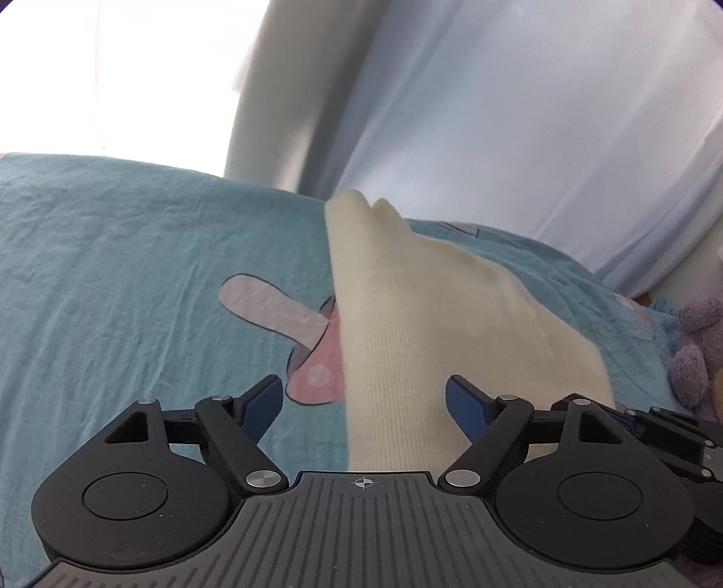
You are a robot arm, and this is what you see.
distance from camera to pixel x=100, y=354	16.2 centimeters
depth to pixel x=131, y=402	15.4 centimeters
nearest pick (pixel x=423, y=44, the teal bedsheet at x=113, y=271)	the teal bedsheet at x=113, y=271
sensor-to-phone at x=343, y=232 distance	can't see any phone
